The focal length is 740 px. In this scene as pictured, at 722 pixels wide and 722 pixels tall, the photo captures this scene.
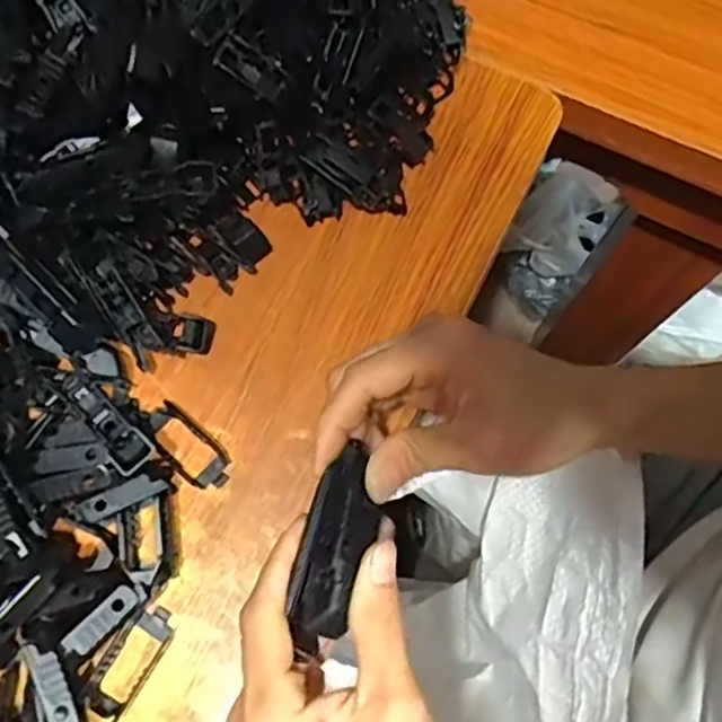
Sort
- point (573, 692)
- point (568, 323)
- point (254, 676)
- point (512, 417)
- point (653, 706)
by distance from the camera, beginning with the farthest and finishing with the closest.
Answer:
point (568, 323) → point (573, 692) → point (653, 706) → point (512, 417) → point (254, 676)

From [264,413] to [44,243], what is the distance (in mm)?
143

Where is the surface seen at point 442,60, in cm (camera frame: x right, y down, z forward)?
(4.8, -17.5, 43.1)

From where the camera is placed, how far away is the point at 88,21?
371 millimetres

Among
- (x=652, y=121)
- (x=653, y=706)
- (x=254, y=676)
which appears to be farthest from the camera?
(x=652, y=121)

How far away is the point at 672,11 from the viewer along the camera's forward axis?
0.463 meters

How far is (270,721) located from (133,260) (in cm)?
23.5

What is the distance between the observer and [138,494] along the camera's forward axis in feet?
1.168

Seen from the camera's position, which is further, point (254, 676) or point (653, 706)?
point (653, 706)

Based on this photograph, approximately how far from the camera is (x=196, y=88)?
1.263ft

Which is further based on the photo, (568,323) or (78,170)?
(568,323)

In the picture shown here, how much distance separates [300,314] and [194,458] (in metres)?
0.095

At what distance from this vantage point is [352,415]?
28.7 centimetres

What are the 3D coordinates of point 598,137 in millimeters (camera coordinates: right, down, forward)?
(149, -140, 463)

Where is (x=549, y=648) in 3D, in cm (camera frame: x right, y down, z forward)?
(10.3, 15.6, 40.3)

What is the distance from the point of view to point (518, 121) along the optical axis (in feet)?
1.423

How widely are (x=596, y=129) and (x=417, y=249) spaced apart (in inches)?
5.77

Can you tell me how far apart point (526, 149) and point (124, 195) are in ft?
0.739

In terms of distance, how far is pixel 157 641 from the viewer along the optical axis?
13.94 inches

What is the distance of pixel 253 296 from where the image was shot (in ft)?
1.341

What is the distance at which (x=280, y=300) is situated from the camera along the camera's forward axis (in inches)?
16.08

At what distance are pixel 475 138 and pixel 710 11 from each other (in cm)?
18.0

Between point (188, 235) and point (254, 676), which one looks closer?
point (254, 676)
